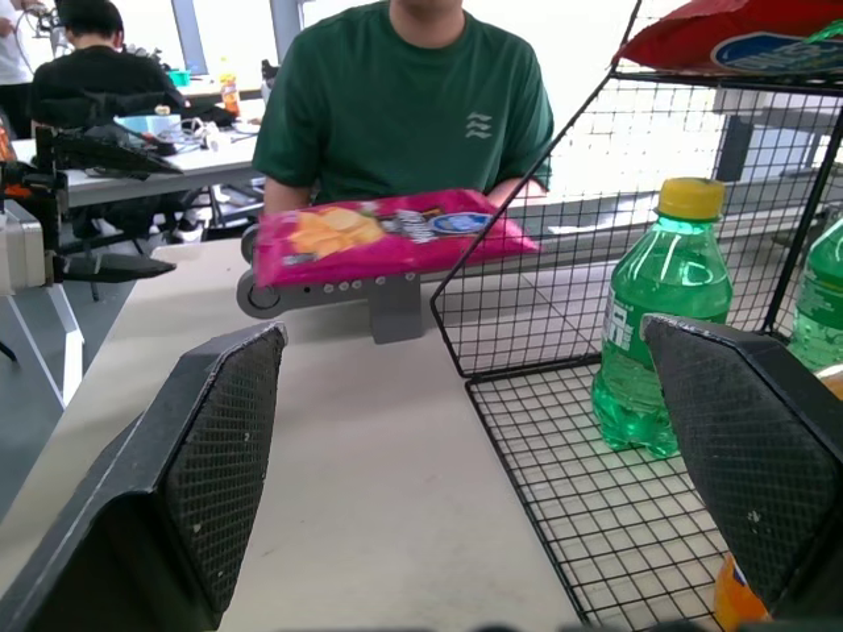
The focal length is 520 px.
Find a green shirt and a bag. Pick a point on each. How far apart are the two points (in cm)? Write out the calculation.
Green shirt: at (373, 117), depth ≈ 79.2 cm
Bag: at (416, 233), depth ≈ 41.3 cm
Gap across the image ≈ 24.5 cm
Depth gap = 79.2 - 41.3 = 37.9 cm
Distance = sqrt(gap across the image^2 + depth gap^2) = sqrt(24.5^2 + 37.9^2) = 45.1 cm
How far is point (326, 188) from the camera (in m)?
0.866
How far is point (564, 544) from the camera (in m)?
0.249
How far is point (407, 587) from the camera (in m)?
0.232
